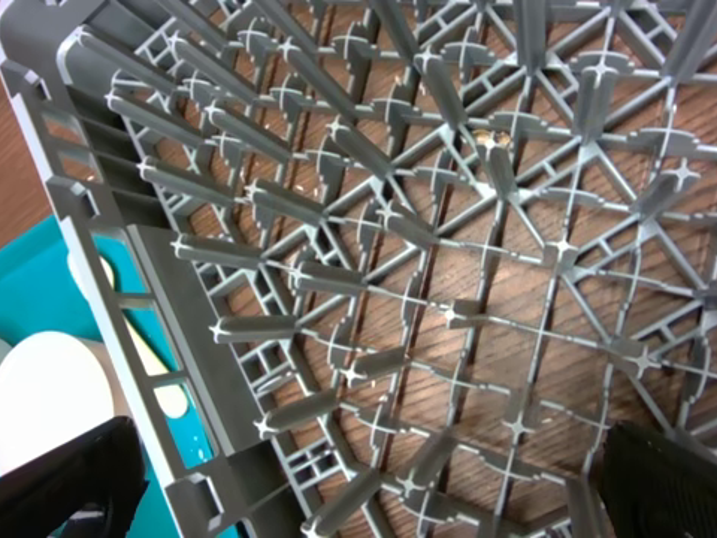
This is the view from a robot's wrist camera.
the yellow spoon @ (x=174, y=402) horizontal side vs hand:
left
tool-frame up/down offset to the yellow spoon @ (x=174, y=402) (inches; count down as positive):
6.4
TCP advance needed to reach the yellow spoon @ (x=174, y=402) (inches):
8.0
